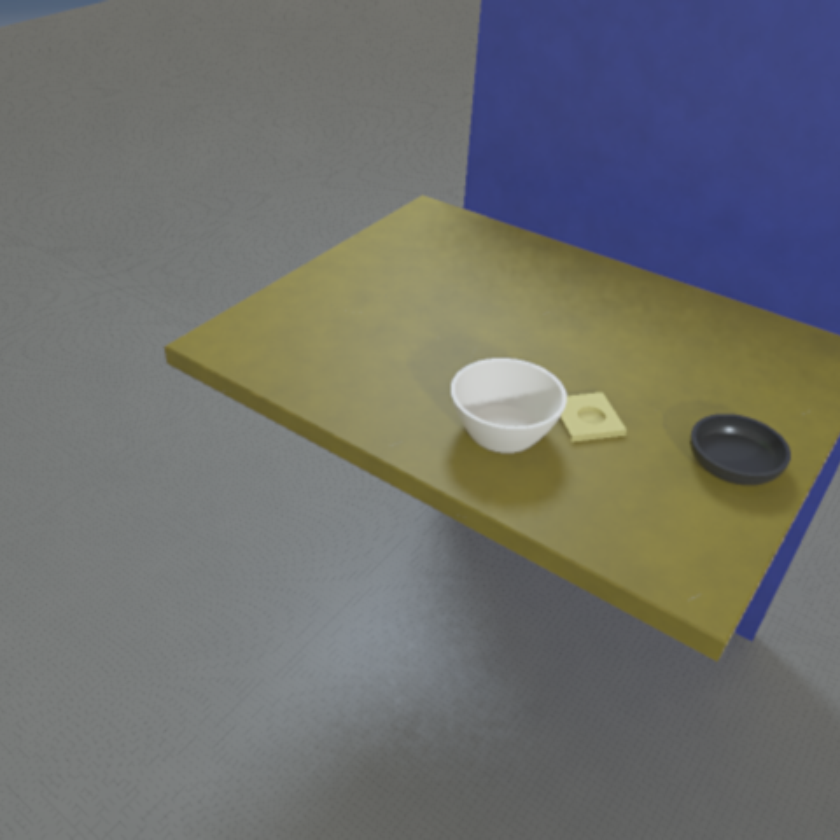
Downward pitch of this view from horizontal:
40°
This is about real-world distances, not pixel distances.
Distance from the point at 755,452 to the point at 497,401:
277 mm
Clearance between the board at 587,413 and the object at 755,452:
65 mm
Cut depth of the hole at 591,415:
7 mm
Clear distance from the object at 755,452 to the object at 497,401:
137 mm
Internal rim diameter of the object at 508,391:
114 mm
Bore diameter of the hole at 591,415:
31 mm
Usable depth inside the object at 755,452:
19 mm
